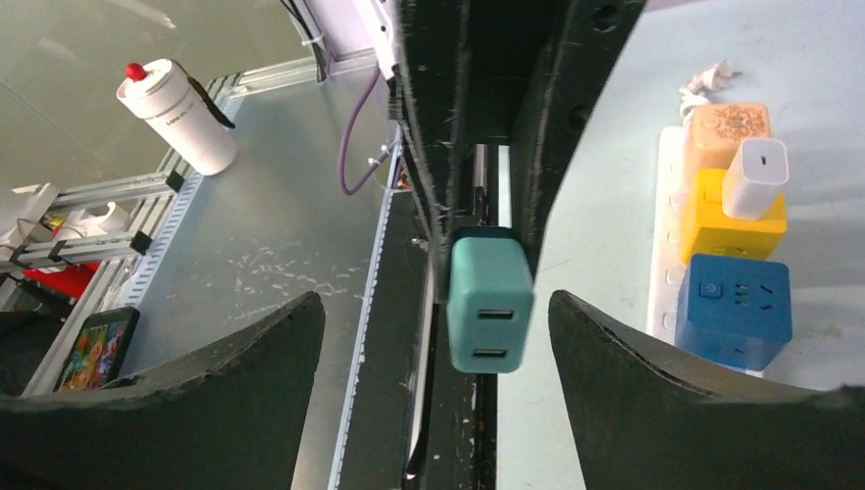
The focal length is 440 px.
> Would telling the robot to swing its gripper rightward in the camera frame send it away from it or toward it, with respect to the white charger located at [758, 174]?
Toward it.
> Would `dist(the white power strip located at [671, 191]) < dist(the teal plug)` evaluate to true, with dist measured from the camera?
No.
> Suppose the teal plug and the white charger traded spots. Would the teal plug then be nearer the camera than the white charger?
No.
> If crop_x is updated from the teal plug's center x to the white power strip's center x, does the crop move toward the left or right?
Right.
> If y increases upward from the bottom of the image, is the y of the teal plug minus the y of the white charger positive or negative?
Negative.
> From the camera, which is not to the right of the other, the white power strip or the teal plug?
The teal plug.
